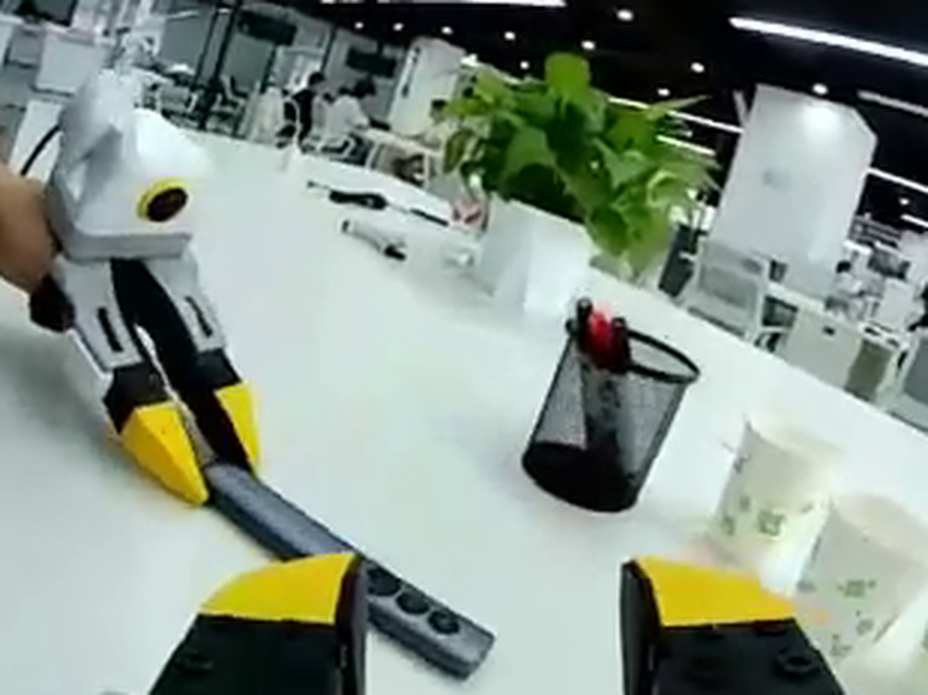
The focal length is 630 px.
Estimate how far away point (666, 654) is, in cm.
7.3
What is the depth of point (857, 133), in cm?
431.8
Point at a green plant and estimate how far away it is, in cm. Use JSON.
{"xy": [549, 145], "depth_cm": 72.9}
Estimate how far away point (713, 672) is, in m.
0.067
